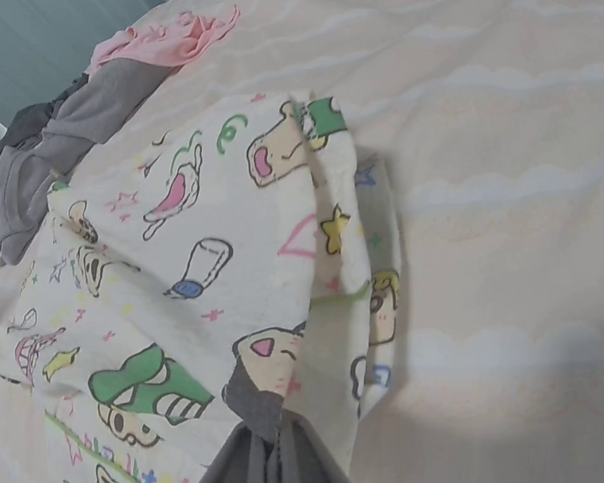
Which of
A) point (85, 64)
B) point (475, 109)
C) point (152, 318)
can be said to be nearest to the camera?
point (152, 318)

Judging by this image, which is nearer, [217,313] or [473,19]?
[217,313]

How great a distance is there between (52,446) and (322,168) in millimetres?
212

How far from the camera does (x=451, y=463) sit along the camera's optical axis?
9.8 cm

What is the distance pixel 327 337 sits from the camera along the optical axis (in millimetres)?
111

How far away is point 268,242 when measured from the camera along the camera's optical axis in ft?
0.42

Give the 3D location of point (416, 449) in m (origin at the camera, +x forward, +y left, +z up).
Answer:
(0.105, -0.043, -0.075)

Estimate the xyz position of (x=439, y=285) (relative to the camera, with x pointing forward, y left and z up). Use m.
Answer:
(0.136, -0.059, -0.019)

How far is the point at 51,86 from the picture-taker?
5.002 ft

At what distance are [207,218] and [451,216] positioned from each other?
0.381 ft

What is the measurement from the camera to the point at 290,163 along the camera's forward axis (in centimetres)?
13.1

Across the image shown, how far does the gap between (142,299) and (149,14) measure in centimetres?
139.9

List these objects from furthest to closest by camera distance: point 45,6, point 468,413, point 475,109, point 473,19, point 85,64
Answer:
point 85,64 > point 45,6 > point 473,19 > point 475,109 > point 468,413

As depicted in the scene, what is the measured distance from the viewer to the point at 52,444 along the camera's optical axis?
0.14 metres

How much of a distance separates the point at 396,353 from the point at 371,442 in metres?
0.04

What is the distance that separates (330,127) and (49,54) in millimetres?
2097

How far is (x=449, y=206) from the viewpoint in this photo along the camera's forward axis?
152mm

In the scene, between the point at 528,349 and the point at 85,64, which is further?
the point at 85,64

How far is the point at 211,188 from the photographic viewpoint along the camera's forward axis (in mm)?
157

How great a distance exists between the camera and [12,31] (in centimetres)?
118.9

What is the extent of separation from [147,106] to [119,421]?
0.42 metres

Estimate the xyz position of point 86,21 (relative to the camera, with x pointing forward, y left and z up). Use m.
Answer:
(1.216, 1.026, 1.100)

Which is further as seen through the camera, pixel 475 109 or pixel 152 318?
pixel 475 109
